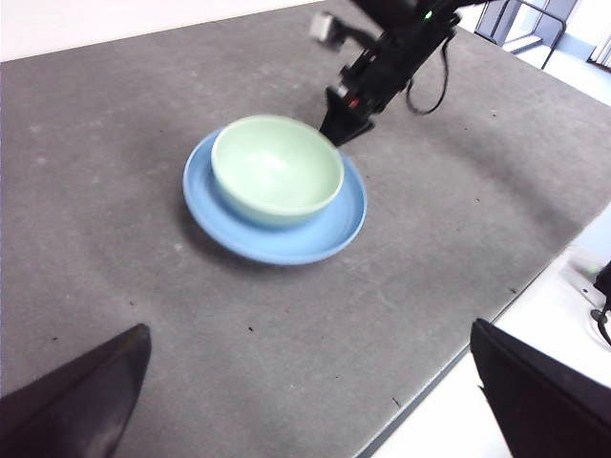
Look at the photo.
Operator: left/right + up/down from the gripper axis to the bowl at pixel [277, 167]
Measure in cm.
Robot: In the end effector's frame, pointing the fingers straight at the bowl at pixel [277, 167] calls for a shift of 4.5 centimetres to the left and 4.4 centimetres down.
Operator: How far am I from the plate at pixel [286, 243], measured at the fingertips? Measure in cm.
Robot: That's about 36.7 centimetres.
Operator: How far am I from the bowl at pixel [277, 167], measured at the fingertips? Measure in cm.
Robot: That's about 42.7 centimetres.
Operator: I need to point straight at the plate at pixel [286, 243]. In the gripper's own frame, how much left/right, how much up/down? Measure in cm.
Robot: Move 3.0 centimetres to the left and 11.5 centimetres down.
